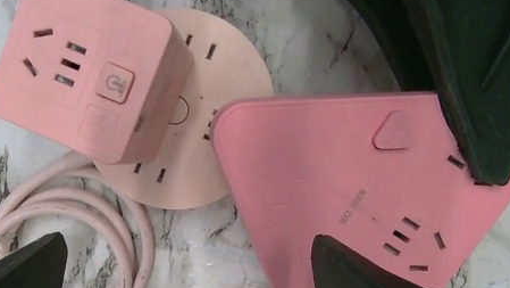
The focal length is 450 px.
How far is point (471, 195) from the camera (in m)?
0.174
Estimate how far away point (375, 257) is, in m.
0.179
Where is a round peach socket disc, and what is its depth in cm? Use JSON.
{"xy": [185, 178], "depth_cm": 22.6}
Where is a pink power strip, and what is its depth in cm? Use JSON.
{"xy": [365, 171], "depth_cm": 17.3}
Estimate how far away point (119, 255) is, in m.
0.254
